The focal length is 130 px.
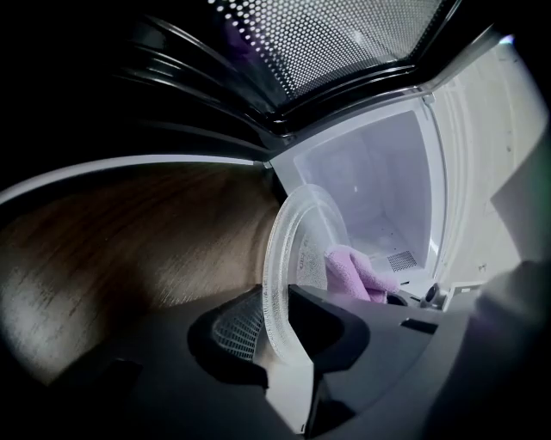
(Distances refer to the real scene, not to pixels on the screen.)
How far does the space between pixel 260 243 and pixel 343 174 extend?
0.38 meters

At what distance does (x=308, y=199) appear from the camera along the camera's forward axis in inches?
5.77

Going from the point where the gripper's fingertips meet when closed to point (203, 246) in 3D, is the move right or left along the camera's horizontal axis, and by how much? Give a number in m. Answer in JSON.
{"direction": "left", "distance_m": 0.056}

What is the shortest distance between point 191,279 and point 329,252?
12.4 cm

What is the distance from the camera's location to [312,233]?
0.15 meters

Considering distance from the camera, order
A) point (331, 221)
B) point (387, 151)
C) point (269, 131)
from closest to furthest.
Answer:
point (269, 131)
point (331, 221)
point (387, 151)

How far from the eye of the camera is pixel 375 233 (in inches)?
12.79

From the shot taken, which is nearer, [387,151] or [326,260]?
[326,260]

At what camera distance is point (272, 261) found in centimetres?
10.8

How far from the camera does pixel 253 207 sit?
14.2 centimetres

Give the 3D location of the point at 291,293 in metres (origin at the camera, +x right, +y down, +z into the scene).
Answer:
(0.013, 0.057, 0.095)

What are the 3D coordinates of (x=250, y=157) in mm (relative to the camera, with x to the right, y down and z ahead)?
(-24, -65, 122)

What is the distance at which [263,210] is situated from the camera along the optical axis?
0.16m

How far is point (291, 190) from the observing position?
7.29 inches

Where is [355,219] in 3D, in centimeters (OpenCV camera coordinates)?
(28.5, -0.8, 41.7)

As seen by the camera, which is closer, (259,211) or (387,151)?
(259,211)

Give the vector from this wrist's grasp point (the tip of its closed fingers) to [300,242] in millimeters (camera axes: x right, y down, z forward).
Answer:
(19, -31, 26)

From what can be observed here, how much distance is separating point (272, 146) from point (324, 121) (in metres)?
0.06

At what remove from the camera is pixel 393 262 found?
226 mm

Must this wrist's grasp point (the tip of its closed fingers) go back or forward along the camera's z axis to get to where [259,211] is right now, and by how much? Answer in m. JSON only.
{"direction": "forward", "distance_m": 0.040}

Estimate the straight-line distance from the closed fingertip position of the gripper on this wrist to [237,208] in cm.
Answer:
7.9

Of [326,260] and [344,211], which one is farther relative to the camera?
[344,211]

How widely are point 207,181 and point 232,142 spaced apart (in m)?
0.04

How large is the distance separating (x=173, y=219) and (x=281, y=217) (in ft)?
0.28

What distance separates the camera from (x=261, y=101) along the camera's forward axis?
0.216ft

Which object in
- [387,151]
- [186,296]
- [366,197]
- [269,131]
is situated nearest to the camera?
[186,296]

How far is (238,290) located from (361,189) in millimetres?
443
